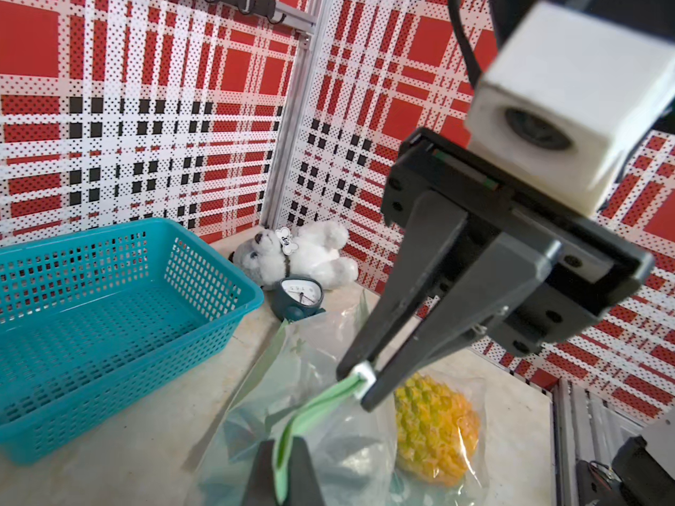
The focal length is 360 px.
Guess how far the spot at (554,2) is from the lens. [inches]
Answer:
About 4 inches.
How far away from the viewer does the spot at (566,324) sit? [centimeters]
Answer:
That's 17 centimeters.
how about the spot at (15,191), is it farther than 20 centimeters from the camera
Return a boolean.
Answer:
true
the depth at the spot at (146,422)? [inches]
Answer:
Around 16 inches.
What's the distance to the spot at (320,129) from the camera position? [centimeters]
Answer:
Its depth is about 88 centimeters.
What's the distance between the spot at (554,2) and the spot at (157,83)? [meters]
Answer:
Roughly 0.60 meters in a straight line.
